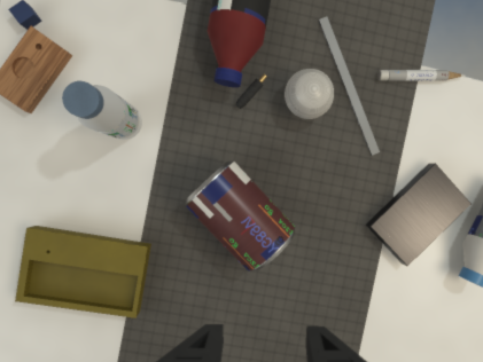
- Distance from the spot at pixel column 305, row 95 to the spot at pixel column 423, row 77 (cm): 16
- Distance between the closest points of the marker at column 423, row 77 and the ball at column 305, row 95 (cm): 7
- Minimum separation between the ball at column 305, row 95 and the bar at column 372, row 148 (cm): 3
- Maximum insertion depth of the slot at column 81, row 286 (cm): 1
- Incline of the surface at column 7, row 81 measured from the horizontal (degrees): 0
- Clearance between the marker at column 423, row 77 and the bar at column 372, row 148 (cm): 3
